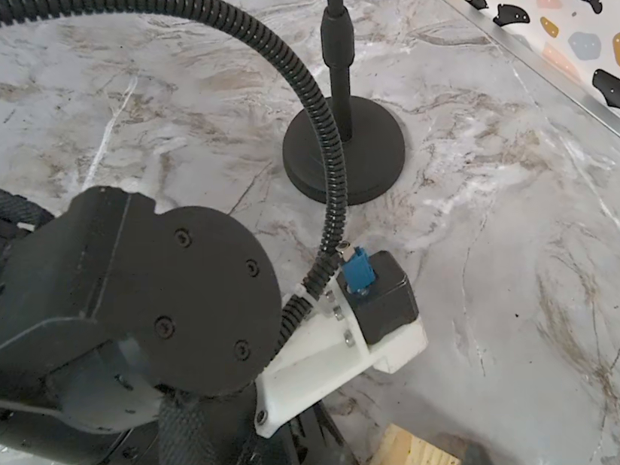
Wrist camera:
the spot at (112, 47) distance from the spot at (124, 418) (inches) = 19.6
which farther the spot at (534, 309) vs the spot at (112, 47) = spot at (112, 47)
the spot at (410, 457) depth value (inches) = 12.5
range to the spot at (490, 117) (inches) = 19.0
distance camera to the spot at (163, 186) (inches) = 19.0
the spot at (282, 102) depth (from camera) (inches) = 20.4
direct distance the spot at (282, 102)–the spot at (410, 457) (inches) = 13.1
